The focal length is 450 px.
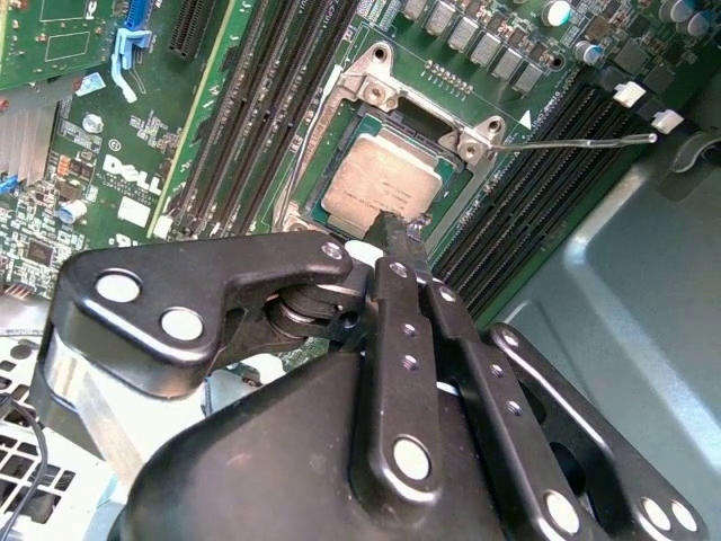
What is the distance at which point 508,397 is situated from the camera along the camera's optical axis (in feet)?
0.28

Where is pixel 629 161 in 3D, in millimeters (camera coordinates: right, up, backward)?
(119, 47, -195)

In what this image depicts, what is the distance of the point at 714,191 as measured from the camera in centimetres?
16.1

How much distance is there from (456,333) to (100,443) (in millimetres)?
75

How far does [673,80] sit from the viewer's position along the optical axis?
0.18 meters

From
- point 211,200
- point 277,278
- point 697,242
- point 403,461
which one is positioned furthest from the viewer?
point 211,200

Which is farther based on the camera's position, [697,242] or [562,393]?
[697,242]

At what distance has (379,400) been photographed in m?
0.07

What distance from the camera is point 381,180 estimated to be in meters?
0.19

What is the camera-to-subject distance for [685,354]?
144mm

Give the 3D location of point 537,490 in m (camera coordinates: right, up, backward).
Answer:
(0.027, -0.034, -0.067)

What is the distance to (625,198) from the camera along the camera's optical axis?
0.20 meters

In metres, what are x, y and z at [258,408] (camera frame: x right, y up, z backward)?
(-0.015, -0.021, -0.065)

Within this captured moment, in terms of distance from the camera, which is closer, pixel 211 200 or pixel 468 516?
pixel 468 516

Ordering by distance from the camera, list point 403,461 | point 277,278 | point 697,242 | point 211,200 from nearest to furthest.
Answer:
point 403,461, point 277,278, point 697,242, point 211,200

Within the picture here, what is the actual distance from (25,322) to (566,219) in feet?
1.00

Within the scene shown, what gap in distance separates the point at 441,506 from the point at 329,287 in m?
0.06

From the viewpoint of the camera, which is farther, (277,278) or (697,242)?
(697,242)

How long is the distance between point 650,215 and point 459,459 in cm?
15.9

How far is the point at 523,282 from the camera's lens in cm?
22.7

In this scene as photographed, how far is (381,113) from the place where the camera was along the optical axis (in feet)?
0.60

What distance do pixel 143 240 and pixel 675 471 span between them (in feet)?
0.75
